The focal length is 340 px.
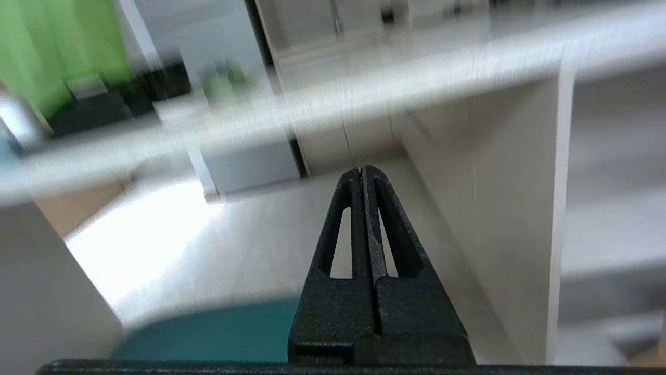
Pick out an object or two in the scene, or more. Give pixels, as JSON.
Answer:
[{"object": "stool", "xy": [219, 333]}]

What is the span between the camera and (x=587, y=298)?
88.2 cm

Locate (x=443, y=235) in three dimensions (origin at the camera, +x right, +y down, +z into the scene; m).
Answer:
(0.466, 0.198, 1.421)

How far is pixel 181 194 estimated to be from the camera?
104.75 inches

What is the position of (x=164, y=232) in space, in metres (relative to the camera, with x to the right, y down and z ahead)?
(-1.085, 0.279, 2.142)

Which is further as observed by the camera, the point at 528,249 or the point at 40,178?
the point at 528,249

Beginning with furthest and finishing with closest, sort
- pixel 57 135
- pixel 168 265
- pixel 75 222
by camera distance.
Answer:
1. pixel 75 222
2. pixel 168 265
3. pixel 57 135

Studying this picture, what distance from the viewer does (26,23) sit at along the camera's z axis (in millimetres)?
712

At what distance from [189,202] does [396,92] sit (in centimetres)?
236.0

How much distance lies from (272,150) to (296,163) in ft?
0.598

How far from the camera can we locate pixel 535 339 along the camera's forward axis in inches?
28.03

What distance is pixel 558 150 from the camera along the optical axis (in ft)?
1.549

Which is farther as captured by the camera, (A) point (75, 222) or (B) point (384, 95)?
(A) point (75, 222)

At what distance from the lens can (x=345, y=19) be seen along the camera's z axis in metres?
2.461

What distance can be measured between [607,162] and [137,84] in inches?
42.10

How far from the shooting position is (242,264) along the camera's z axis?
162.4 centimetres

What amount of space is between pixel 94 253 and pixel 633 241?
2.594 metres

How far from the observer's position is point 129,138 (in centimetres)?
46.4
